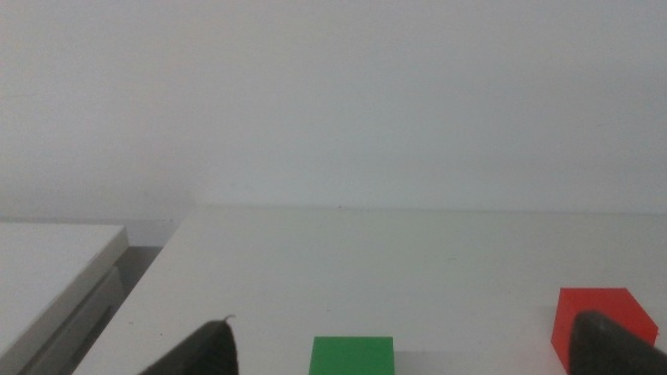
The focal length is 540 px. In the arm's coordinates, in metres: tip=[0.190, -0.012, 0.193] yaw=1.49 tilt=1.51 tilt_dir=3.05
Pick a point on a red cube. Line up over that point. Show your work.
Red cube: at (591, 301)
Going straight down, the gripper lands: below the picture
Error right in the picture ≈ 0.152 m
Error up in the picture ≈ 0.229 m
Picture right, in the arm's axes = (cos(yaw), sin(yaw)) = (cos(1.49), sin(1.49)) = (0.081, 0.997)
Picture up, in the arm's axes = (-sin(yaw), cos(yaw)) = (-0.997, 0.081)
Move = error right × picture right + error up × picture up = 0.152 × (0.081, 0.997) + 0.229 × (-0.997, 0.081) = (-0.216, 0.170) m
New position = tip + move = (0.190, -0.012) + (-0.216, 0.170) = (-0.026, 0.158) m
Distance to move = √((-0.216)² + 0.170²) = 0.275 m
Lined up before moving (within 0.02 m)? 0.275 ≥ 0.02, so no
